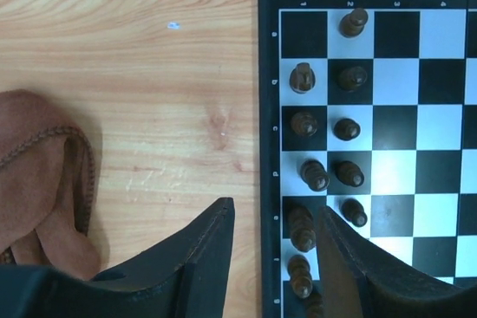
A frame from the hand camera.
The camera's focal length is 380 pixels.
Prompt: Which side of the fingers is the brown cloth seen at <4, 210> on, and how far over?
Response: 17.2 cm left

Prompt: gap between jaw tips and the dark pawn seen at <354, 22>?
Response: 14.1 cm

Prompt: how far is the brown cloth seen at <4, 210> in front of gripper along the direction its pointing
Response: 4.3 cm

